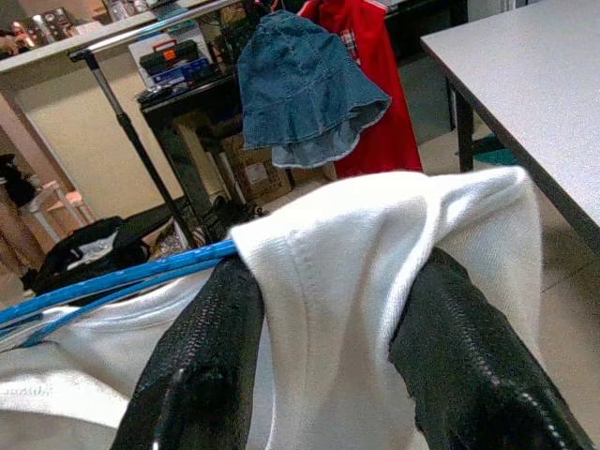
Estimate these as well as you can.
Find the depth of the surface at (463,61). Answer in centimeters. Roughly is fine. Format: JSON
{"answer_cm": 52}

Find the depth of the surface at (373,261). Answer in centimeters. Roughly is fine. Format: JSON
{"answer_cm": 9}

Find the depth of the surface at (265,307). Answer in centimeters. Roughly is fine. Format: JSON
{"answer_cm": 8}

